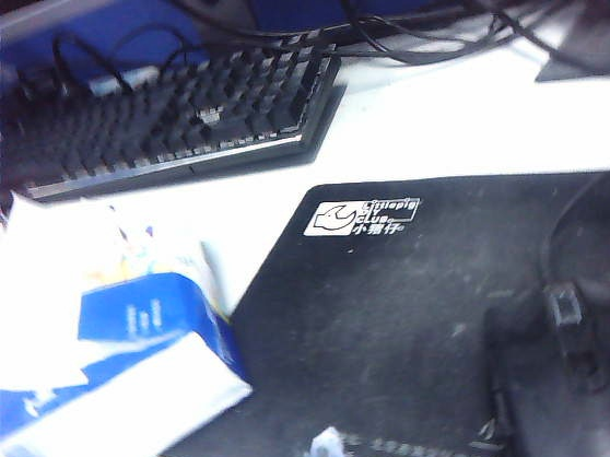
What lateral offset separates the keyboard @ (251, 104) from the gripper's fingertips?
1) right by 0.08 m 2) left by 0.08 m
2

depth from camera for the keyboard @ (251, 104)
1) 0.40 m 2) 0.19 m
1

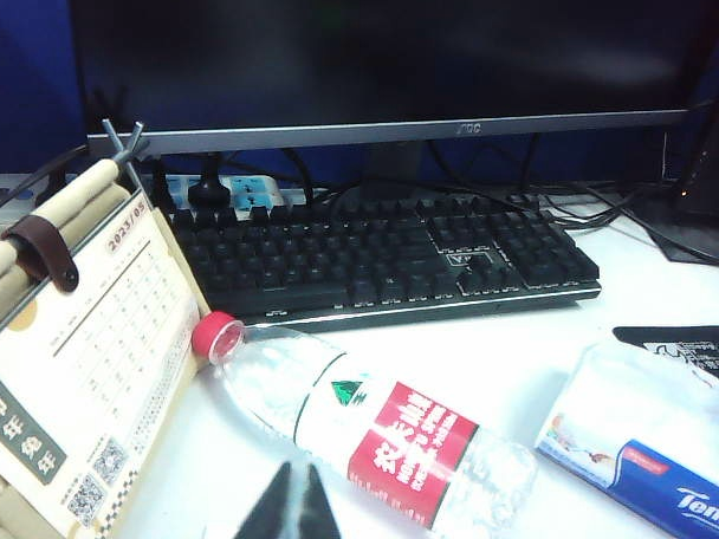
What lateral offset separates the keyboard @ (366, 264) from the gripper's fingertips? Roughly is fine.
Right by 0.02 m

depth from camera for the keyboard @ (366, 264)
1) 0.46 m 2) 0.19 m 3) 0.29 m 4) 0.12 m
1

